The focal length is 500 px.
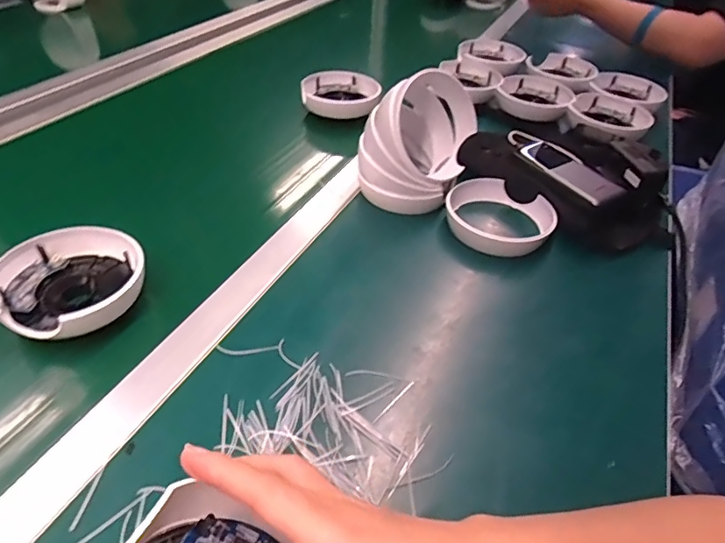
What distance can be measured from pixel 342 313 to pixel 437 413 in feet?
0.400

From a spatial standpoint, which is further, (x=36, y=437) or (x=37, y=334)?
(x=37, y=334)

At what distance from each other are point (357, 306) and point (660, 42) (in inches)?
40.21

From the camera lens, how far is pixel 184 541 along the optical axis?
231mm

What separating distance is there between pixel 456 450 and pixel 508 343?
0.119 meters

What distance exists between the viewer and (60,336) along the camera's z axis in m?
0.385

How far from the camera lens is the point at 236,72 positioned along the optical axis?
1.667m

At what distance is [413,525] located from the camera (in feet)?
0.708

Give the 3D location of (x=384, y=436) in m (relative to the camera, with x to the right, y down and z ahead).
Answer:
(0.016, 0.120, 0.361)

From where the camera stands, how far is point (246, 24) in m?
1.525

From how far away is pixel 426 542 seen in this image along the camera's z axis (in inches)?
8.10

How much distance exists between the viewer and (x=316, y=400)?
14.78 inches

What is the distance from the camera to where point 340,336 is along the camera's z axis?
1.381ft

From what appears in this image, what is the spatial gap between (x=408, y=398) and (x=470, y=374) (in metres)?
0.058

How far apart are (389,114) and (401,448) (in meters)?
0.327

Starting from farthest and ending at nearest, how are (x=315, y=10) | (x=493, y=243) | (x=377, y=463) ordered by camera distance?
1. (x=315, y=10)
2. (x=493, y=243)
3. (x=377, y=463)

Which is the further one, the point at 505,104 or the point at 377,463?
the point at 505,104

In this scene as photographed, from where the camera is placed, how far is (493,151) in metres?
0.648

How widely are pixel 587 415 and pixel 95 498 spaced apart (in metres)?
0.355

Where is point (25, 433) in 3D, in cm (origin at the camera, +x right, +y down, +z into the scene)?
(-23.5, 11.4, 34.7)

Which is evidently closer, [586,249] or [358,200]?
[586,249]

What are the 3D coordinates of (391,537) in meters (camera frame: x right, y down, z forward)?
(0.012, 0.109, 0.205)

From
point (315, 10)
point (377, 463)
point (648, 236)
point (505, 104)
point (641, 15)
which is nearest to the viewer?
point (377, 463)
